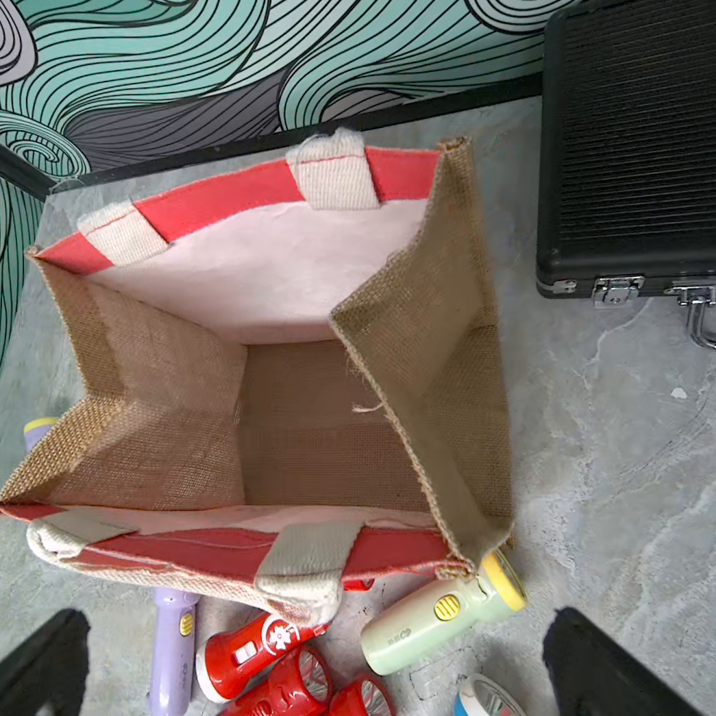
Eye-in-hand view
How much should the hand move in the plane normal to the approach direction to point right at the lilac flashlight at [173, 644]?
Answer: Left 12.3 centimeters, down 31.1 centimeters.
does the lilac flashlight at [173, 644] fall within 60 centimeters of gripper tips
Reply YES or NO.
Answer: YES.
